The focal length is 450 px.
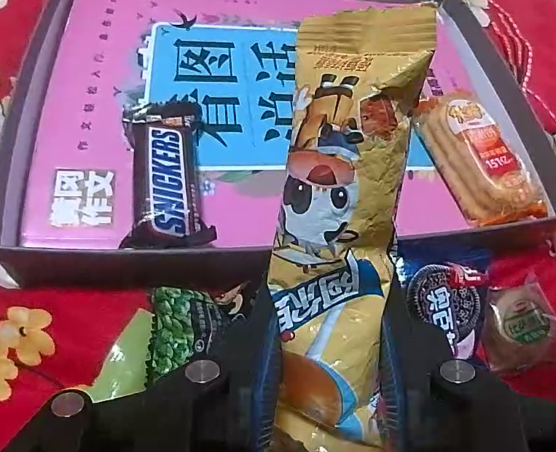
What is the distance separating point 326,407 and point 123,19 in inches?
10.20

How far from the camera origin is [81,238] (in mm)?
189

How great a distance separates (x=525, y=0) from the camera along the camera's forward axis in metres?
0.400

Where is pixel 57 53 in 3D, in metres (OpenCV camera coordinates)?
(-0.135, -0.097, 0.232)

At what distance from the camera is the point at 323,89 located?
0.096 m

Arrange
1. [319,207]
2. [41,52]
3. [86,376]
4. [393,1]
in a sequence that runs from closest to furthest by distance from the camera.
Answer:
1. [319,207]
2. [86,376]
3. [41,52]
4. [393,1]

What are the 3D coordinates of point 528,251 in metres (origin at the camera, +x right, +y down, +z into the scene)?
(0.149, 0.019, 0.240)

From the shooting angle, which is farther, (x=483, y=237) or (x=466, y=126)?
(x=466, y=126)

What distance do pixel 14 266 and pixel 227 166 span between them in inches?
4.51

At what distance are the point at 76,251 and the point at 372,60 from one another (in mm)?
124

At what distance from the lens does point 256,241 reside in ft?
0.683

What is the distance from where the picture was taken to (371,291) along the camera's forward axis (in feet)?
0.328

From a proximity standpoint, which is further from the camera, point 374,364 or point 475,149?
point 475,149

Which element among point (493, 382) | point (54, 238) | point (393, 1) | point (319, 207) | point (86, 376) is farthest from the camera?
point (393, 1)

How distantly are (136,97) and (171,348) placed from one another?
141 millimetres

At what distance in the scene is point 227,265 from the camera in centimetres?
17.7

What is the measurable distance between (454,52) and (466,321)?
21.9 cm

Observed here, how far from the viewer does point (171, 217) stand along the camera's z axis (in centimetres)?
18.4

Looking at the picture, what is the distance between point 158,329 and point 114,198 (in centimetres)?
7.1

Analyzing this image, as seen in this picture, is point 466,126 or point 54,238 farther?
point 466,126

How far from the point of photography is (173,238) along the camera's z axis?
0.184 metres

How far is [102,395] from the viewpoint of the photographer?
153 mm

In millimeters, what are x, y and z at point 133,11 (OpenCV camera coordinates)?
(-100, -137, 263)
